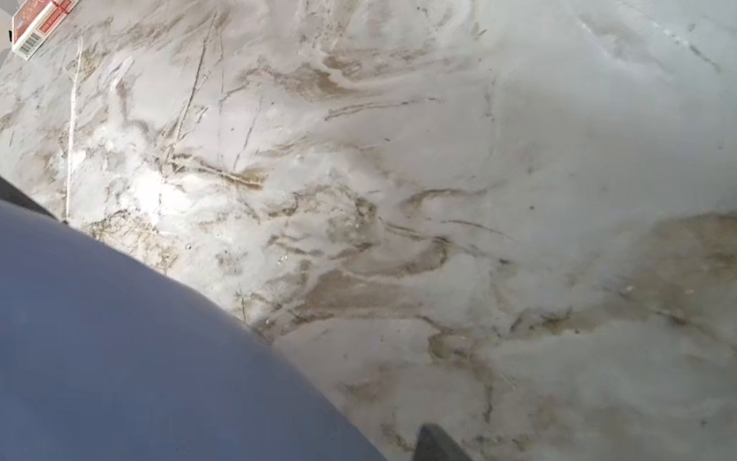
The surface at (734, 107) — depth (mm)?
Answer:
184 mm.
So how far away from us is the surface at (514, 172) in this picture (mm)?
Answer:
I'd say 204 mm.
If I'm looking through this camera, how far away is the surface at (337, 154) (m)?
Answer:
It's 0.236 m away.
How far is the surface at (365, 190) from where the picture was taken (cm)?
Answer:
Its depth is about 22.5 cm.
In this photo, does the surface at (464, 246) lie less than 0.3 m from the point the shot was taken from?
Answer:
Yes
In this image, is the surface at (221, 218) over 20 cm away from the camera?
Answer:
Yes
